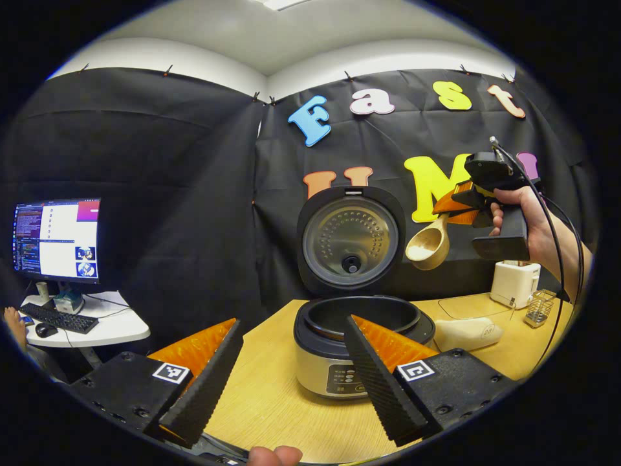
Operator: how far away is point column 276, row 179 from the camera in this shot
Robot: 39.3 in.
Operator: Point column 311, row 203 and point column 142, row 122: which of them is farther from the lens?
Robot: Point column 142, row 122.
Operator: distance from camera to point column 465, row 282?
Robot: 23.8 in.
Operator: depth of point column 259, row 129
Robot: 42.9 in.
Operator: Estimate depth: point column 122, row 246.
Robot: 21.1 in.
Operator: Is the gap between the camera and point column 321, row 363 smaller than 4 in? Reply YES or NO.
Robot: NO.
